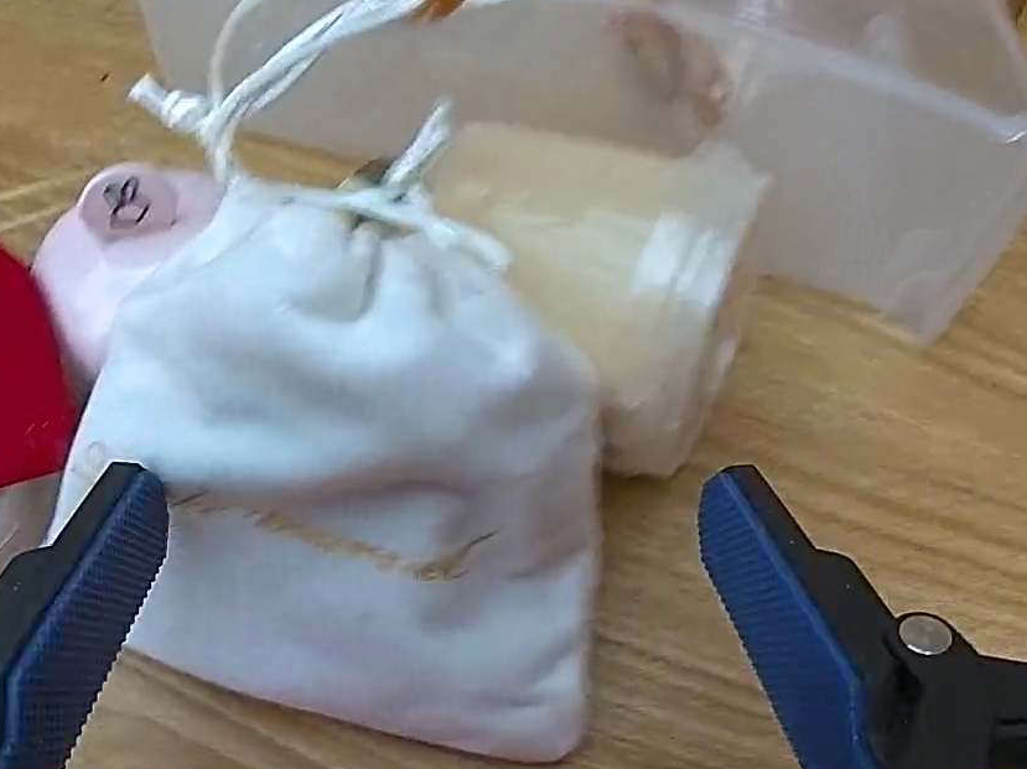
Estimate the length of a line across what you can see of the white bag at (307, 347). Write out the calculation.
Physical span ≈ 7.7 cm
Edges: (121, 311), (598, 403)
Span in the image = √((598 − 121)² + (403 − 311)²) = 486 px
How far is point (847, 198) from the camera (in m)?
0.169
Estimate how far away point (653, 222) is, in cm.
13.0
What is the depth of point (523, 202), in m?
0.145
